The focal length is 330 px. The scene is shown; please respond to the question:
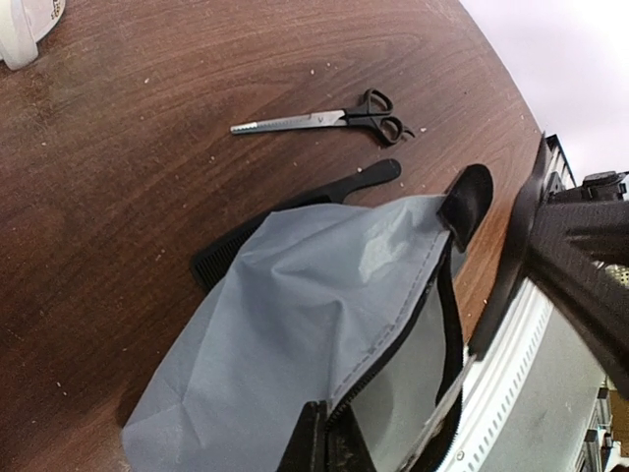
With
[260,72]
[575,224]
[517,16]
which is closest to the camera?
[575,224]

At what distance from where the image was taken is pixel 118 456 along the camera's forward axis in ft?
0.430

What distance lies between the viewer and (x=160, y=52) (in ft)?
0.592

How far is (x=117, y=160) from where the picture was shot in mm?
160

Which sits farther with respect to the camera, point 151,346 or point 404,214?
point 151,346

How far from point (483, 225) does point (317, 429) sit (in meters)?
0.313

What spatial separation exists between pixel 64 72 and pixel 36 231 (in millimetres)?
104

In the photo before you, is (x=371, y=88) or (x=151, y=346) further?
(x=371, y=88)

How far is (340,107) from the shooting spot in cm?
25.0

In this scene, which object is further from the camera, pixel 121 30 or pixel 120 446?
pixel 121 30

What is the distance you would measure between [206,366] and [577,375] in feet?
2.003

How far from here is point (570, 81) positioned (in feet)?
1.484

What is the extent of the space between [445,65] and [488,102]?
0.310 ft

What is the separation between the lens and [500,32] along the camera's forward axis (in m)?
0.468

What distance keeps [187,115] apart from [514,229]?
0.622 feet

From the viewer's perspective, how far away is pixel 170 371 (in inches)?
5.88

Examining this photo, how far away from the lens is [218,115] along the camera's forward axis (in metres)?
0.197

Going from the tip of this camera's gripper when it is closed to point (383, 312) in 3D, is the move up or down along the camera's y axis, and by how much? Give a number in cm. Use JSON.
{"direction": "up", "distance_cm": 3.2}

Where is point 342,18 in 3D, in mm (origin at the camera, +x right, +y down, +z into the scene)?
(19, -227, 278)

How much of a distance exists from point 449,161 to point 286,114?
180mm

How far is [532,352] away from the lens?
34.6cm

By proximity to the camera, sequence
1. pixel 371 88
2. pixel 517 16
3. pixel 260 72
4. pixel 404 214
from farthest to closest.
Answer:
1. pixel 517 16
2. pixel 371 88
3. pixel 260 72
4. pixel 404 214

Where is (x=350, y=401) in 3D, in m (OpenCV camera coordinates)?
(0.007, 0.043, 0.084)

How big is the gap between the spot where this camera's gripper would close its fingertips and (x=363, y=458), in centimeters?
3.2

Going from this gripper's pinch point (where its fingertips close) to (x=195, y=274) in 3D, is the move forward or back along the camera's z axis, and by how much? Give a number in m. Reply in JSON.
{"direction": "forward", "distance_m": 0.080}

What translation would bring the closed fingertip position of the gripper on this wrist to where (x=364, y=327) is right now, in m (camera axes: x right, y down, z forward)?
(0.011, -0.028, 0.005)

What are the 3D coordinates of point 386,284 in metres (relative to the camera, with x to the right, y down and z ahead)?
(0.021, 0.013, 0.110)
